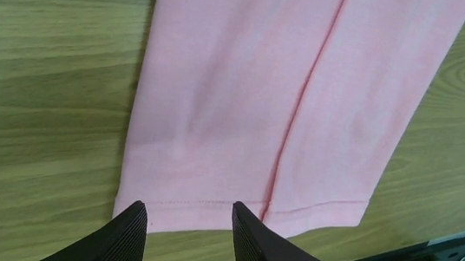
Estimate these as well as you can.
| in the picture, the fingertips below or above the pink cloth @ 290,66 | below |
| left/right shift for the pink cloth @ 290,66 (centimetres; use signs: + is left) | -6 |
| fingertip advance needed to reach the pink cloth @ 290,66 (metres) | 0.08 |
